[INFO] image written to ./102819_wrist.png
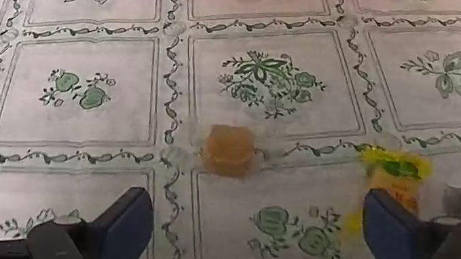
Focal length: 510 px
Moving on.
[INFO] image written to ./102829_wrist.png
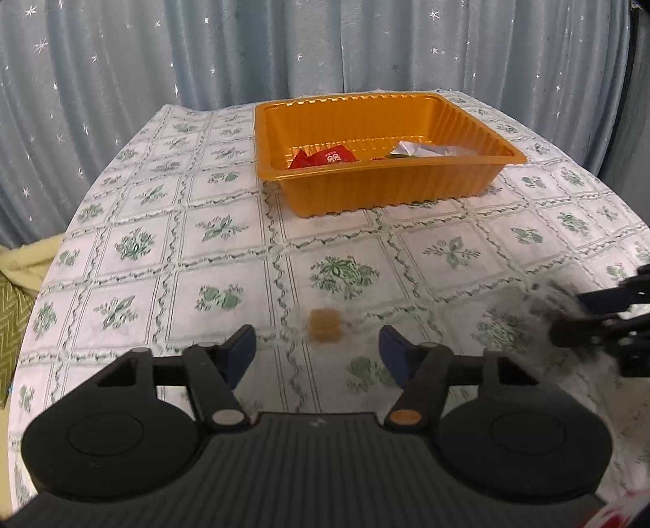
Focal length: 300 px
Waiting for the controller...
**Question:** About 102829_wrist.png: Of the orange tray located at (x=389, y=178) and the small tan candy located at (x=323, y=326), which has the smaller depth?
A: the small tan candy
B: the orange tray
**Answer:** A

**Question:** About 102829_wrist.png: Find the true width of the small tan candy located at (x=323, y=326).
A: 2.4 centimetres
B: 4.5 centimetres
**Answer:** A

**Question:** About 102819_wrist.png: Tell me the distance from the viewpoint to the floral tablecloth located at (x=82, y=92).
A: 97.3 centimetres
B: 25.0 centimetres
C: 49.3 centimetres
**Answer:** B

